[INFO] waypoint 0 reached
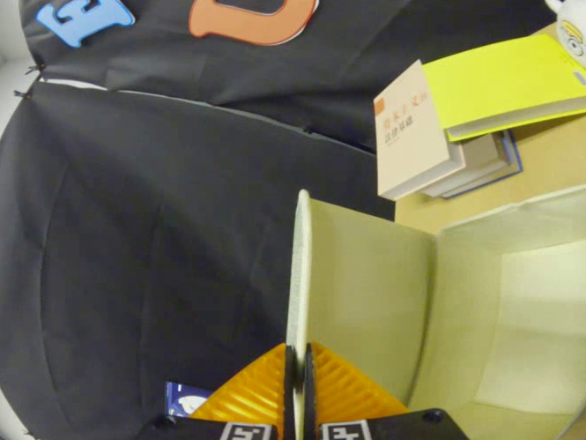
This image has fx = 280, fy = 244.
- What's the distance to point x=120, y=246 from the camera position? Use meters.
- about 0.784 metres
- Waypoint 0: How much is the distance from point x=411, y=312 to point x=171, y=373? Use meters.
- about 0.885 metres
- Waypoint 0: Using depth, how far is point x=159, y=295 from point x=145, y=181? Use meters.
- about 0.420 metres
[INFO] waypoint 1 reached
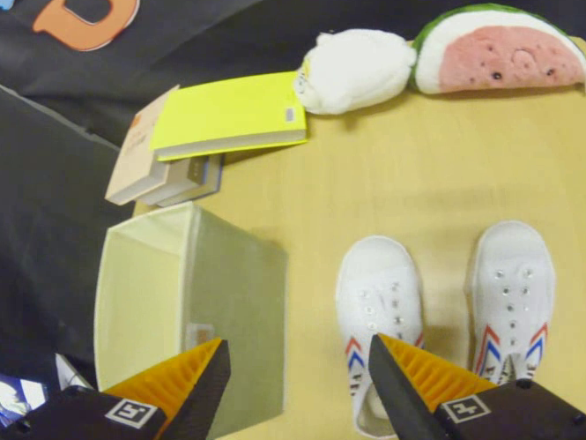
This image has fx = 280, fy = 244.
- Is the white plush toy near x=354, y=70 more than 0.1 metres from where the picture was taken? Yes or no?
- yes
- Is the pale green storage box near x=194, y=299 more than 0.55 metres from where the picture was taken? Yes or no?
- no
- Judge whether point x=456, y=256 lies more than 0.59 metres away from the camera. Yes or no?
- no
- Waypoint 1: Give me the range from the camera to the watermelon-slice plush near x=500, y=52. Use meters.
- about 0.202 metres
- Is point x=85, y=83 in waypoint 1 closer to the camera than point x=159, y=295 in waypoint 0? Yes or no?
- yes
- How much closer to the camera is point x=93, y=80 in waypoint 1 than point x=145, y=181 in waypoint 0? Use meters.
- 0.281 metres
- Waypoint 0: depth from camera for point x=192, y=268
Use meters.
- about 0.834 metres
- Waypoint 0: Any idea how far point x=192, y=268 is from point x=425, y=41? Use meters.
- about 0.935 metres
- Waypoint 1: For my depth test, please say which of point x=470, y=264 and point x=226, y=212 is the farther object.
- point x=226, y=212
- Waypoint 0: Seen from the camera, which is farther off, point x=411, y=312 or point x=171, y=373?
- point x=171, y=373
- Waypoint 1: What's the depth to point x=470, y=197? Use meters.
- about 0.277 metres
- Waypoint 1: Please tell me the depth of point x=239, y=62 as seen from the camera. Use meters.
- about 0.537 metres
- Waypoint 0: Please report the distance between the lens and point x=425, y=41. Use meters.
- about 0.428 metres
